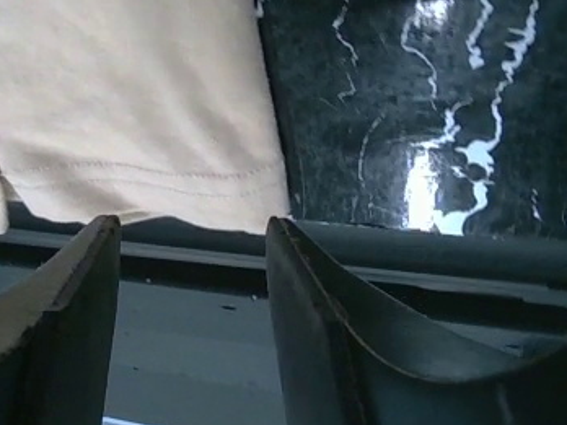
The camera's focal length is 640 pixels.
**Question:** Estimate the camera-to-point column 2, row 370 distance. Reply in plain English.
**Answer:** About 6.4 centimetres from the camera.

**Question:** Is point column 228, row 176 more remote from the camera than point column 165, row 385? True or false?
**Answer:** False

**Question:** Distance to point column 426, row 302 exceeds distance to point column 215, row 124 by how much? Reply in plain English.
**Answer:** Approximately 5.9 centimetres.

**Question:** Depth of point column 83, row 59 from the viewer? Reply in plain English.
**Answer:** Roughly 18.3 centimetres from the viewpoint.

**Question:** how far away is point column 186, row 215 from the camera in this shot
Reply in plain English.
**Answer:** The camera is 21.1 centimetres from point column 186, row 215.

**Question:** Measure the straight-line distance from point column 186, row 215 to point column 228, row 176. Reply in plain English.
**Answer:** Estimated: 2.5 centimetres.

